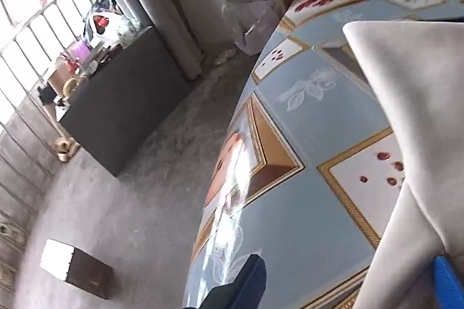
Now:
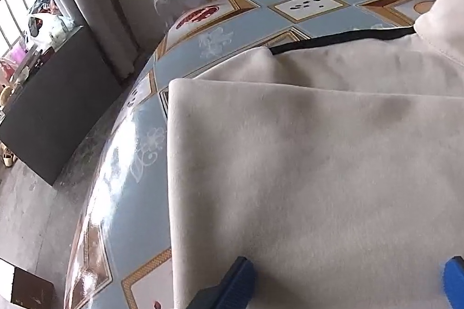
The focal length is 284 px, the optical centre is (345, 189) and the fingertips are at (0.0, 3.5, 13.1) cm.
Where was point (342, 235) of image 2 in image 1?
out of view
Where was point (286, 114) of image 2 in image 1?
[450, 40]
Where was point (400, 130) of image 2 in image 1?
out of view
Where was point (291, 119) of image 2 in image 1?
[455, 43]
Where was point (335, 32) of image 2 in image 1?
[452, 17]
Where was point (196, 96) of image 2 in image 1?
[377, 31]
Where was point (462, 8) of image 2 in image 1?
out of view
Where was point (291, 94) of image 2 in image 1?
[450, 27]
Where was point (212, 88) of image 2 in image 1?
[387, 26]
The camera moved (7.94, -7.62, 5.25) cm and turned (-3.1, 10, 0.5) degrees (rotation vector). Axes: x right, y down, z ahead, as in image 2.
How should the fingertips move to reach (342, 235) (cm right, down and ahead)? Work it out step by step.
Same point in image 1: out of view, so can't triangulate
Depth ~ 11.7 cm
Right of the camera = (x - centre x) * depth / focal length = (342 - 345) * 11.7 / 284 = -0.1 cm
Down from the camera = (y - centre y) * depth / focal length = (235 - 189) * 11.7 / 284 = 1.9 cm
From the fingertips = (right, down, depth) - fingertips = (-0.1, 1.9, 11.7) - (0.0, 3.5, 13.1) = (-0.1, -1.6, -1.4) cm
Would the fingertips close on that exact spot? no
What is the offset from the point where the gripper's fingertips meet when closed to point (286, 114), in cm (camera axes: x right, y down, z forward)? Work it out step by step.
Same point in image 1: (450, 40)
Lens distortion: too large to triangulate
Depth ~ 15.3 cm
Right of the camera ~ -3.3 cm
Down from the camera ~ -4.2 cm
From the fingertips = (right, down, depth) - fingertips = (-3.3, -4.2, 15.3) - (0.0, 3.5, 13.1) = (-3.3, -7.7, 2.2) cm
Would the fingertips close on that exact spot? no
